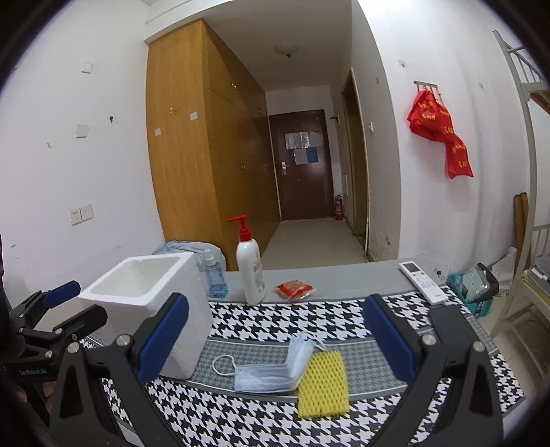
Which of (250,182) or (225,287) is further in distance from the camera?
(250,182)

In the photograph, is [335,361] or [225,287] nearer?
[335,361]

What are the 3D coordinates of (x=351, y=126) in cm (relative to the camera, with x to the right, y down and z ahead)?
(97.6, -139.4, 234.1)

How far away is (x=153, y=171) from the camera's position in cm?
149.3

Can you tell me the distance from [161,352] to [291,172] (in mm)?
3898

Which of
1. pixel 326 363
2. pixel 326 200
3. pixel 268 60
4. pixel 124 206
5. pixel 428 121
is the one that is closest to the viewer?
pixel 326 363

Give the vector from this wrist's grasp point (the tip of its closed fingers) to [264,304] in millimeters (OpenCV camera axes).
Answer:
(-27, 122, 329)

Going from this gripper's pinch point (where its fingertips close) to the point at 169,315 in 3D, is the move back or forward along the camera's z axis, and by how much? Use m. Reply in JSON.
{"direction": "back", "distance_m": 0.044}

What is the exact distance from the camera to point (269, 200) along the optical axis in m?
3.260

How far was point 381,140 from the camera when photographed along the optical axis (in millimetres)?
1348

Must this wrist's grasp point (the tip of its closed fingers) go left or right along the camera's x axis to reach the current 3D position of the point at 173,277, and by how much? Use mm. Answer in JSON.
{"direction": "left", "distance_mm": 153}

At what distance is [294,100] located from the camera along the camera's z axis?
10.927ft

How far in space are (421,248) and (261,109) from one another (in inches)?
122.22

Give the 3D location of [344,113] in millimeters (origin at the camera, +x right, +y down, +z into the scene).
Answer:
(920, -1602, 2370)

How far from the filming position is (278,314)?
1.373 feet

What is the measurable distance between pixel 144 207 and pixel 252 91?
2276mm

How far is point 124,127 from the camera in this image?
113.6 centimetres

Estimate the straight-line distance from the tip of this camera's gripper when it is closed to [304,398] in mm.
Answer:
201

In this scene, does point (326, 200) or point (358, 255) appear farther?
point (326, 200)

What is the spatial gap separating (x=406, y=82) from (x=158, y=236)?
2.205m

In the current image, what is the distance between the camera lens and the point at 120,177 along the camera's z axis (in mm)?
1168

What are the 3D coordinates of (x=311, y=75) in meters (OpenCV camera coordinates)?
(0.593, -2.578, 2.680)

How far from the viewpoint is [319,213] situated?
392.5cm

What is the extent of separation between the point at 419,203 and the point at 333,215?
9.061 feet

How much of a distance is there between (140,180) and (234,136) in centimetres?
97.1

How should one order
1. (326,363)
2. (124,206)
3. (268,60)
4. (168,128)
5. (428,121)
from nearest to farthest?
(326,363) < (428,121) < (124,206) < (168,128) < (268,60)

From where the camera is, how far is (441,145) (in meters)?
0.975
